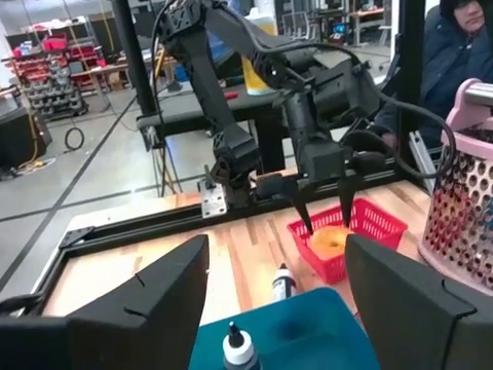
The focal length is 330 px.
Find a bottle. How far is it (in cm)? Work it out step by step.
Position in the image: (240, 353)
Opposite edges: (223, 345), (253, 345)
Size in the image = 253 − 223 = 30 px
Actual size ≈ 2.8 cm
Distance = focal length × actual size ÷ size in the image = 330 × 2.8 ÷ 30 = 30.8 cm
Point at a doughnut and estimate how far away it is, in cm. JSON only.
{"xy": [330, 236], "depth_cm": 52.6}
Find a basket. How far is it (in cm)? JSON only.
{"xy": [375, 225], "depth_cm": 55.3}
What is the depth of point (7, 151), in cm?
358.3
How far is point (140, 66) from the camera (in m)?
0.950
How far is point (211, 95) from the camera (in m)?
0.608
